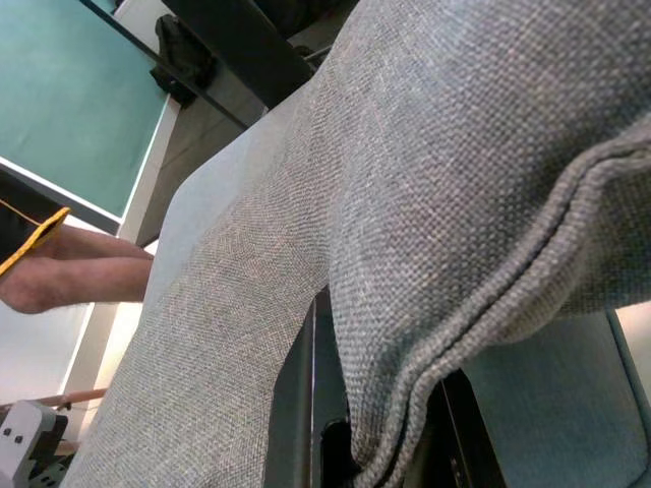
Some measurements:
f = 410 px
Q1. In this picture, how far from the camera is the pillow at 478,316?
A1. 5.7 cm

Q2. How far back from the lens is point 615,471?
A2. 20.5 cm

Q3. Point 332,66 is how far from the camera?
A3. 12.4 cm

